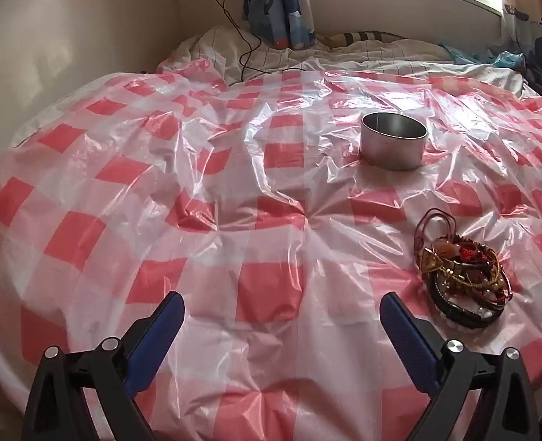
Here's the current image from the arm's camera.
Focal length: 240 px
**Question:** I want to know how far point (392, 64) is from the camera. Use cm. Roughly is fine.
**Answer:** 61 centimetres.

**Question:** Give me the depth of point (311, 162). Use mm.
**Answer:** It's 319 millimetres away.

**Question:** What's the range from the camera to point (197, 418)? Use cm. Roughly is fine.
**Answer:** That's 11 centimetres.

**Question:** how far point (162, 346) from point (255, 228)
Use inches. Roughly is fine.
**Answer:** Around 7 inches.

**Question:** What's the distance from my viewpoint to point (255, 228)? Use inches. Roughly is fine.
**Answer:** About 10 inches.

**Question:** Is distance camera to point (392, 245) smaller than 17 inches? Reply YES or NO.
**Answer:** YES

